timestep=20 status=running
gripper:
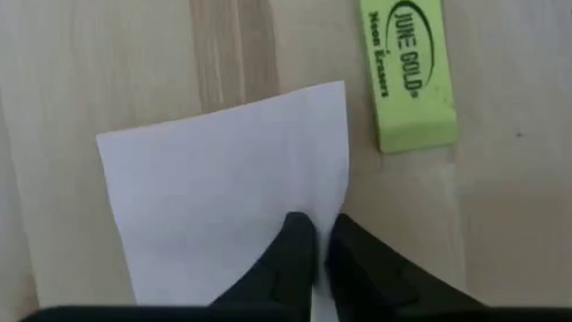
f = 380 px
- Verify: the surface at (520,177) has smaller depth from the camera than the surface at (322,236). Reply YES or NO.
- YES.
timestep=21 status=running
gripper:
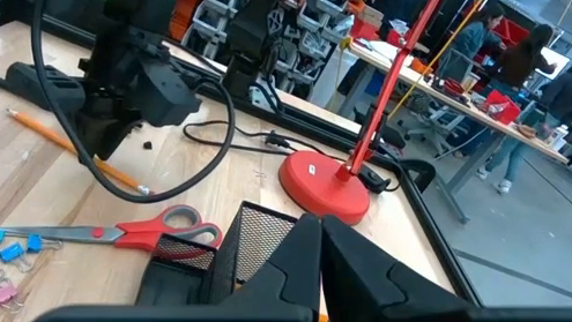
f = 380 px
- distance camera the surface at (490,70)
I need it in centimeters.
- 303.3 cm.
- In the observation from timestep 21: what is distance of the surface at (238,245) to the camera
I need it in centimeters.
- 27.5 cm.
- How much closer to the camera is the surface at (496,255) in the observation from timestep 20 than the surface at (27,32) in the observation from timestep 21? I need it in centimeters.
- 47.5 cm.
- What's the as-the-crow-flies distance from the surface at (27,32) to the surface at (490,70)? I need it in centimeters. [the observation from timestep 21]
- 326.5 cm.
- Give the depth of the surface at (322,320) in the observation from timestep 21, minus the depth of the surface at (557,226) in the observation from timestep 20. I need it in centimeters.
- 30.2 cm.
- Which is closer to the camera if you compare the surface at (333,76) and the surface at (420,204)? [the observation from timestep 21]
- The surface at (420,204).
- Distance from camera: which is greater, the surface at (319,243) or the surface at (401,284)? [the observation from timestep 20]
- The surface at (319,243).
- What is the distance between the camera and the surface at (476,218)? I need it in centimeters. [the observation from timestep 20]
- 7.8 cm.
